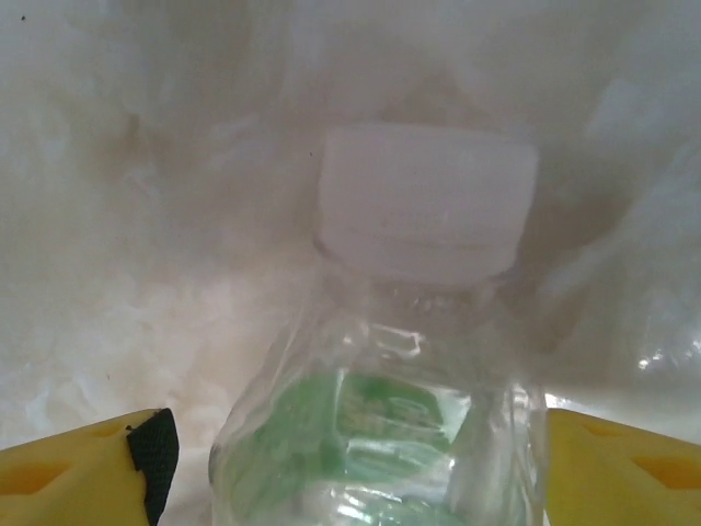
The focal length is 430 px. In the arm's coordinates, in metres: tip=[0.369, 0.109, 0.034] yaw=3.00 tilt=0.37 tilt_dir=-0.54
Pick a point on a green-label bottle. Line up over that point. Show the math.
Green-label bottle: pixel (372, 449)
Where the gripper would land: (372, 393)
Error right in the picture ≈ 0.001 m
Error up in the picture ≈ -0.015 m
Picture right, in the arm's axes = (cos(yaw), sin(yaw)) = (cos(3.00), sin(3.00)) = (-0.990, 0.141)
Picture up, in the arm's axes = (-sin(yaw), cos(yaw)) = (-0.141, -0.990)
Move = error right × picture right + error up × picture up = 0.001 × (-0.990, 0.141) + (-0.015) × (-0.141, -0.990) = (0.001, 0.015) m
Target = tip + move = (0.369, 0.109) + (0.001, 0.015) = (0.370, 0.124) m
Distance to move = √(0.001² + 0.015²) = 0.015 m
Lined up before the move (within 0.02 m)? 0.015 < 0.02, so yes
